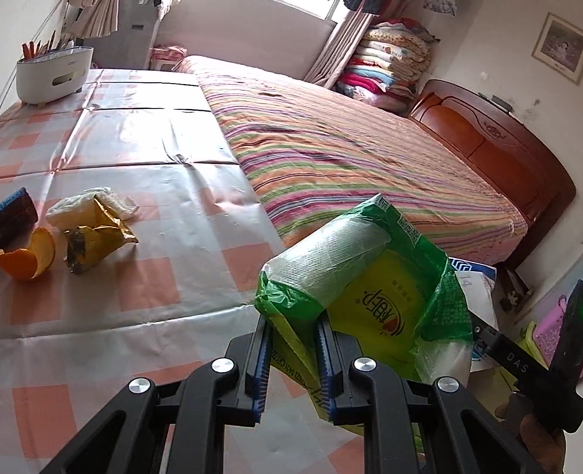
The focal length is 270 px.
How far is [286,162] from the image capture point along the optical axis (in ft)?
1.596

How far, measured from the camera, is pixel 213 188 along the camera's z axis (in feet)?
1.178

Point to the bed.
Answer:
(360, 151)

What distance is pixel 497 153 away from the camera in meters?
1.635

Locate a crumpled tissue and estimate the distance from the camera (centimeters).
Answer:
(89,205), 21.5 centimeters

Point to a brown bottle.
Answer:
[0,227]

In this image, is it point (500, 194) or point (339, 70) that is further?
point (339, 70)

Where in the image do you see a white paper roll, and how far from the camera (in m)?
(329, 254), 0.122 m

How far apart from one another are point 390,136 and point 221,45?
1984mm

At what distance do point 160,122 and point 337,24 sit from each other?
2.783 metres

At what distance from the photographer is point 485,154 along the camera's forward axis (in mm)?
1703

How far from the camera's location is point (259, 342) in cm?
9.0

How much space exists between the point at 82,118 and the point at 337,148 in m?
0.585

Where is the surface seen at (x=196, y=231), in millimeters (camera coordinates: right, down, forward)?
(-105, -6, 291)

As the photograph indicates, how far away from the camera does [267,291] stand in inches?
4.30

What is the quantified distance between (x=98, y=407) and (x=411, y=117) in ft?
8.986

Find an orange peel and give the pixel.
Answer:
[29,256]

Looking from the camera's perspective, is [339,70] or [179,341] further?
[339,70]

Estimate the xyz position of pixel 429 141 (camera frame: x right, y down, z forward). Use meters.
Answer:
(1.021, -0.715, 1.748)

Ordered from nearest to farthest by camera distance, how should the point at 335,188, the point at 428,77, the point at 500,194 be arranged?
the point at 335,188, the point at 500,194, the point at 428,77

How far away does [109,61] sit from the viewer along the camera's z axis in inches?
52.21

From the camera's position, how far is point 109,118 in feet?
1.352

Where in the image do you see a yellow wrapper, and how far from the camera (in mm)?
(100, 231), 186 mm
